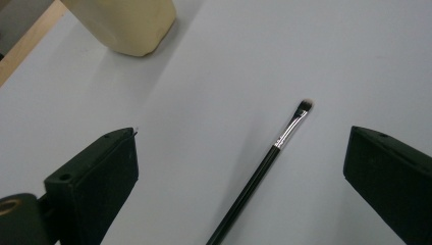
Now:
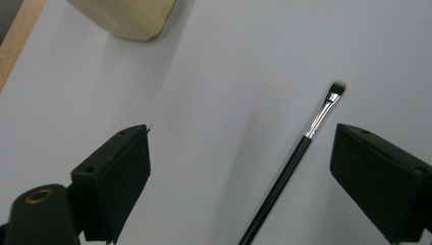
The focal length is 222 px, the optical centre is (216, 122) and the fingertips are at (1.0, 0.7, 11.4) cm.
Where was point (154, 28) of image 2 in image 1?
[148, 45]
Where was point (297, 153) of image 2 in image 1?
[266, 161]
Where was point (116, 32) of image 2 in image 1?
[114, 46]
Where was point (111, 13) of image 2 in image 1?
[111, 27]
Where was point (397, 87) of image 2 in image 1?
[357, 107]
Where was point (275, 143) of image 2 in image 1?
[247, 151]
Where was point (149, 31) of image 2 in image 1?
[143, 47]
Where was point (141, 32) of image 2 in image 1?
[136, 47]
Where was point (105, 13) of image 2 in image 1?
[105, 27]
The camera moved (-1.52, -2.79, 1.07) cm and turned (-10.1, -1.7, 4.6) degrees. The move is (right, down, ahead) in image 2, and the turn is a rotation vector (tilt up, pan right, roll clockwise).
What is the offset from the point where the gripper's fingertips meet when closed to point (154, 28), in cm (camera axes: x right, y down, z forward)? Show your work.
Match in image 1: (148, 45)
Lens distortion: small
With the camera's turn undone = (148, 45) rotated by (10.1, 1.7, -4.6) degrees = (142, 5)
Disparity in y = 5 - 28 = -23 px
Pixels from centre = 5 - 122 = -117 px
Depth = (focal length · move down - pixels from centre · move ahead) / disparity = (222 · (-2.79) - (-117) · 1.07) / (-23) = (-619.38 - (-125.19)) / (-23) = -494.19 / (-23) = 21.5 cm
Right of the camera = (x - centre x) · depth / focal length = (154 - 216) · 21.5 / 222 = -6.0 cm
Down from the camera = (y - centre y) · depth / focal length = (28 - 122) · 21.5 / 222 = -9.1 cm
From the fingertips = (right, down, depth) - fingertips = (-6.0, -9.1, 21.5) - (1.0, 0.7, 11.4) = (-7.0, -9.8, 10.1) cm
Between the fingers? no
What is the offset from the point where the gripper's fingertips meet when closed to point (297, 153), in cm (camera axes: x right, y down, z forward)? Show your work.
Match in image 1: (266, 161)
Lens distortion: small
With the camera's turn undone = (266, 161) rotated by (10.1, 1.7, -4.6) degrees = (274, 117)
Disparity in y = 117 - 153 = -36 px
Pixels from centre = 117 - 122 = -5 px
Depth = (focal length · move down - pixels from centre · move ahead) / disparity = (222 · (-2.79) - (-5) · 1.07) / (-36) = (-619.38 - (-5.35)) / (-36) = -614.03 / (-36) = 17.1 cm
Right of the camera = (x - centre x) · depth / focal length = (297 - 216) · 17.1 / 222 = 6.2 cm
Down from the camera = (y - centre y) · depth / focal length = (153 - 122) · 17.1 / 222 = 2.4 cm
From the fingertips = (right, down, depth) - fingertips = (6.2, 2.4, 17.1) - (1.0, 0.7, 11.4) = (5.2, 1.7, 5.7) cm
Between the fingers? no
